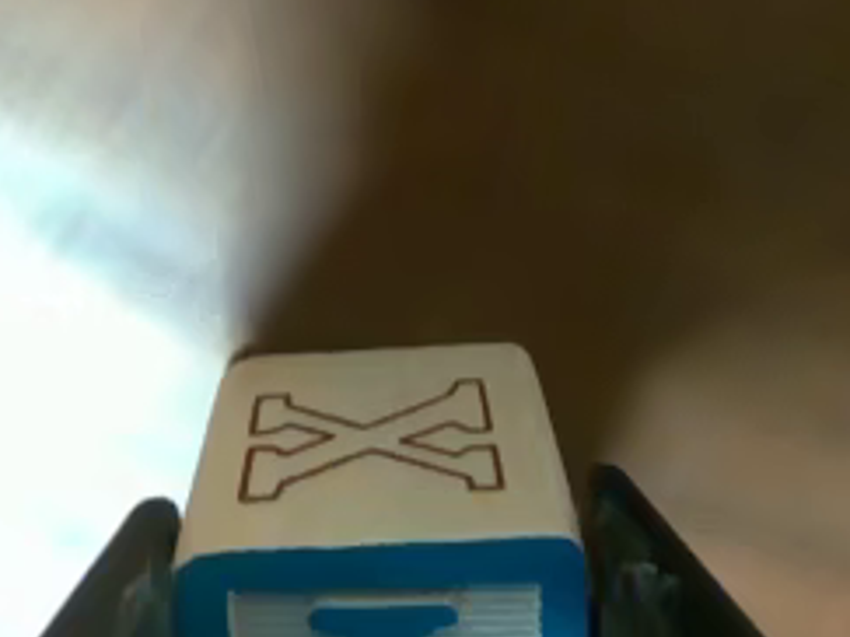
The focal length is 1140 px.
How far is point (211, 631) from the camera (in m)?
0.078
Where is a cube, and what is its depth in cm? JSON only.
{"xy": [379, 558], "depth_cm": 7.9}
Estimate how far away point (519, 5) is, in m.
0.098
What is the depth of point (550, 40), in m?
0.099
